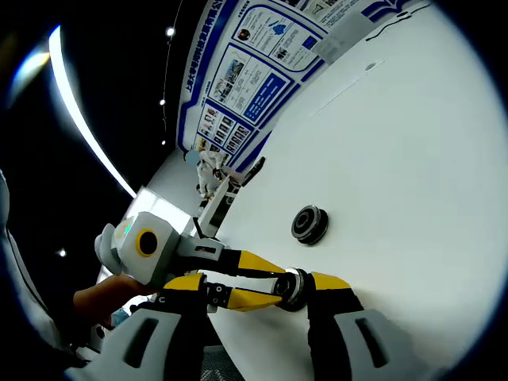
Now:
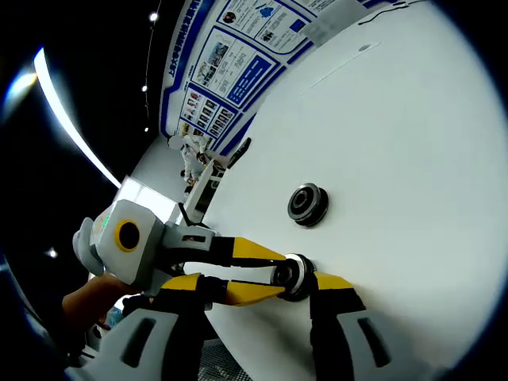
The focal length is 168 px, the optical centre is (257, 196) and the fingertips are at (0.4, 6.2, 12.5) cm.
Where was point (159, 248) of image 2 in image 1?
[173, 255]
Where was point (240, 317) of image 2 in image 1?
[243, 324]
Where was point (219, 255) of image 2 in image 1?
[226, 265]
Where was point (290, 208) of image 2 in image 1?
[293, 227]
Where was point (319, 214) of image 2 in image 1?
[319, 233]
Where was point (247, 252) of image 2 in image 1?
[251, 264]
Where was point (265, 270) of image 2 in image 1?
[267, 281]
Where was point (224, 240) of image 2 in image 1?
[232, 252]
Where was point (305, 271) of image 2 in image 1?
[301, 284]
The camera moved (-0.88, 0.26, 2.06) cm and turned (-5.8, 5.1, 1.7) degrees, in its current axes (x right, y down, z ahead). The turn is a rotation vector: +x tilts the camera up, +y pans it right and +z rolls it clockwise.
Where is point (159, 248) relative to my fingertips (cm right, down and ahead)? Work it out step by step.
Same point in image 1: (173, 255)
Lens distortion: too large to triangulate
Depth by eye ≈ 13.5 cm
Right of the camera ≈ -9.3 cm
Down from the camera ≈ 4.9 cm
From the fingertips = (right, down, depth) − fingertips = (-9.3, 4.9, 13.5) − (0.4, 6.2, 12.5) = (-9.7, -1.3, 1.0) cm
Between the fingers? no
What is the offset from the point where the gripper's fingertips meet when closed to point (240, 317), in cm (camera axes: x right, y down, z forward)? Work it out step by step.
Same point in image 1: (243, 324)
Lens distortion: too large to triangulate
Depth by eye ≈ 16.8 cm
Right of the camera ≈ -2.0 cm
Down from the camera ≈ 15.1 cm
From the fingertips = (right, down, depth) − fingertips = (-2.0, 15.1, 16.8) − (0.4, 6.2, 12.5) = (-2.4, 8.9, 4.3) cm
Between the fingers? no
